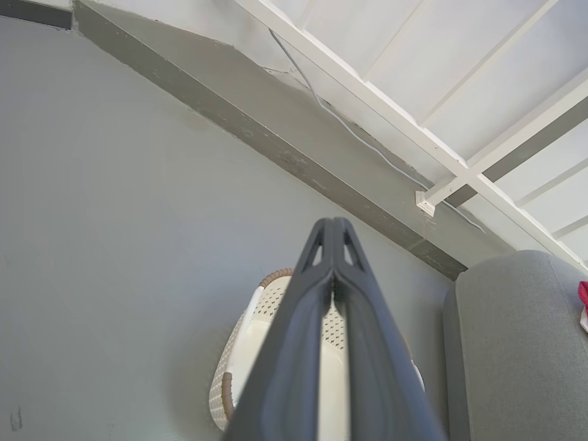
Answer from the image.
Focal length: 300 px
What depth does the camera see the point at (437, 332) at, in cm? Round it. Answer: approximately 75 cm
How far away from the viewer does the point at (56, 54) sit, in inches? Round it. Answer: approximately 25 in
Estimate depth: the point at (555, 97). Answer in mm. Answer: approximately 623 mm
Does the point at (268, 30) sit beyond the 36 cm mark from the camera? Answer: yes
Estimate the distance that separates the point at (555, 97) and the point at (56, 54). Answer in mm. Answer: approximately 1115 mm
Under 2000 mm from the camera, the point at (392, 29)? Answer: yes
